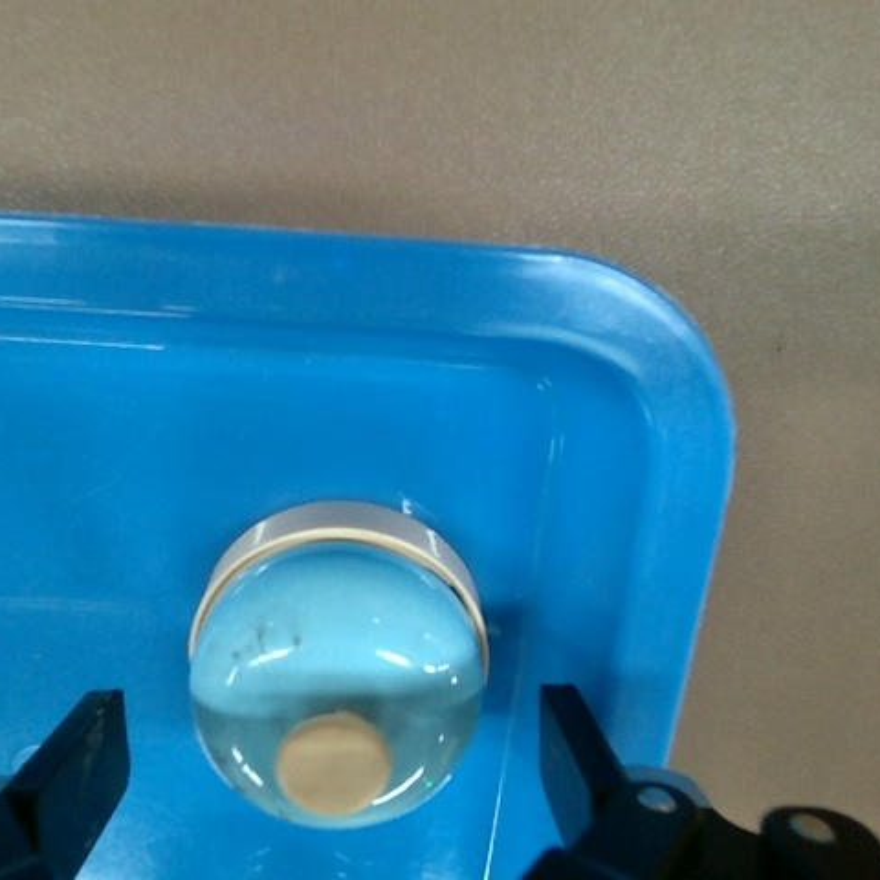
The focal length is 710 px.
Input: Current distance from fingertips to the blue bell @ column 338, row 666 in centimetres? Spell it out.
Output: four centimetres
